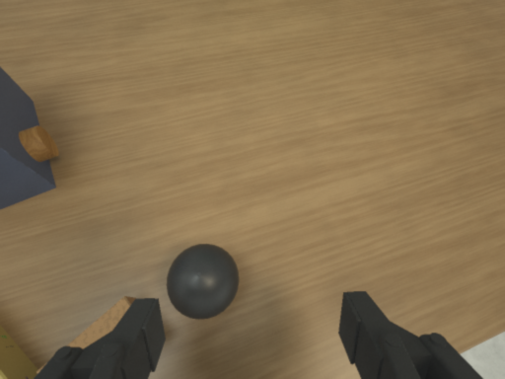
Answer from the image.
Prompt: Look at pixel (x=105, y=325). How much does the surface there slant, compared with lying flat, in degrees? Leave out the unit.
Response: 0

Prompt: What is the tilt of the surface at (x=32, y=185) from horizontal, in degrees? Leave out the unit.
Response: 90

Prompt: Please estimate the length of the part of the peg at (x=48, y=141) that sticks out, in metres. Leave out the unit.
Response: 0.012

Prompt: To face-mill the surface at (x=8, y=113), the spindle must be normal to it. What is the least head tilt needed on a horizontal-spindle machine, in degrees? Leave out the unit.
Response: 0

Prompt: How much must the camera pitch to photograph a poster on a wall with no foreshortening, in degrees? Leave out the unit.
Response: 63

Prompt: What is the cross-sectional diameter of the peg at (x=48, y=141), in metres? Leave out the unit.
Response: 0.024

